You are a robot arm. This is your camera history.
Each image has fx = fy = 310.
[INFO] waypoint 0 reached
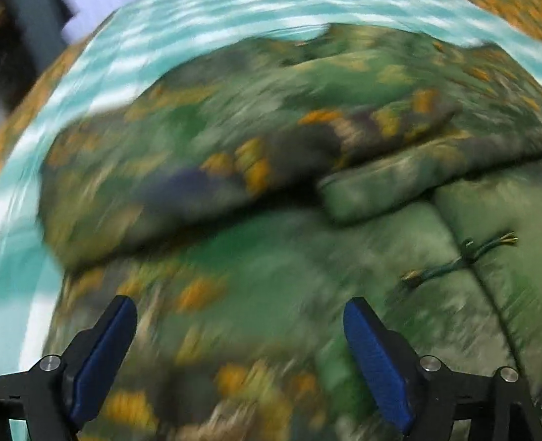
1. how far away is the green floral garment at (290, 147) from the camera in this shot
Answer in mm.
approximately 184 millimeters
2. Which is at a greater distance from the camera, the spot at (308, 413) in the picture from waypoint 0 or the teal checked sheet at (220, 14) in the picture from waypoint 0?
the teal checked sheet at (220, 14) in the picture from waypoint 0
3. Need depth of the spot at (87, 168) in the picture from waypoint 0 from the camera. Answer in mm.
approximately 210 millimeters
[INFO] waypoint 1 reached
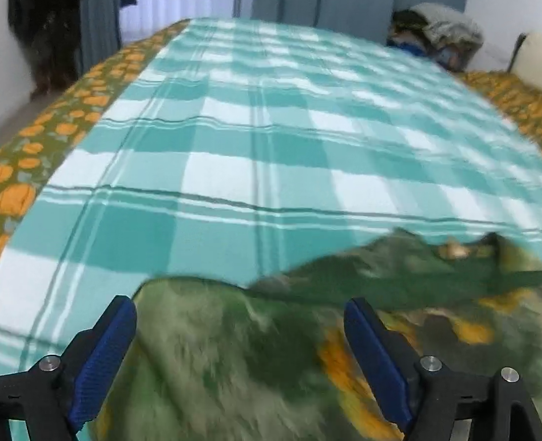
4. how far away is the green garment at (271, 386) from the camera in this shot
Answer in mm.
approximately 164 millimeters
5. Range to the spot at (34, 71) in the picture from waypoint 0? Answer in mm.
approximately 1557 millimeters
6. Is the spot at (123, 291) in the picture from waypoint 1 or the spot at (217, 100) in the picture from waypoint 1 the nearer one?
the spot at (123, 291) in the picture from waypoint 1
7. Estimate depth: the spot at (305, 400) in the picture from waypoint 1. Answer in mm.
approximately 160 millimeters
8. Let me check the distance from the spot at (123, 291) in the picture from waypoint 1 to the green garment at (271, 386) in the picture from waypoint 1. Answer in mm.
approximately 136 millimeters
